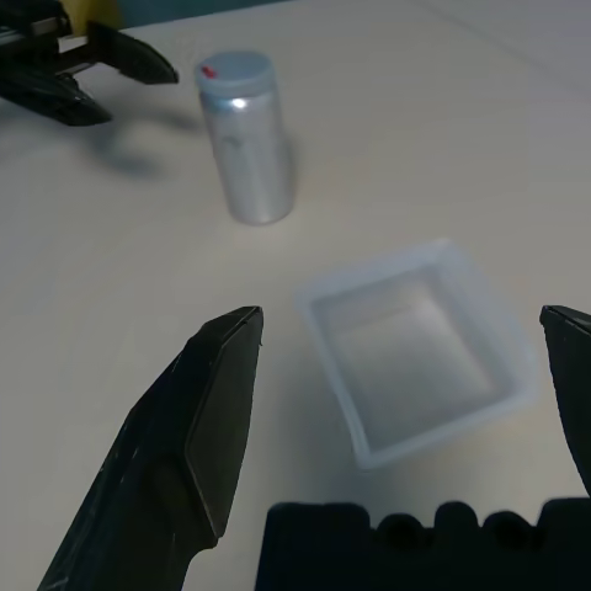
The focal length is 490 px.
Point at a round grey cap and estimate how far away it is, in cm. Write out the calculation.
Position in the image: (229, 74)
Edge pixels: (196, 75), (273, 75)
Span in the image = 273 − 196 = 77 px
Real span ≈ 4.8 cm
Depth = focal length × real span ÷ span in the image = 490 × 4.8 ÷ 77 = 30.5 cm
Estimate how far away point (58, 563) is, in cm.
6.1
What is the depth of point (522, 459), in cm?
24.8
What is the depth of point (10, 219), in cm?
38.4
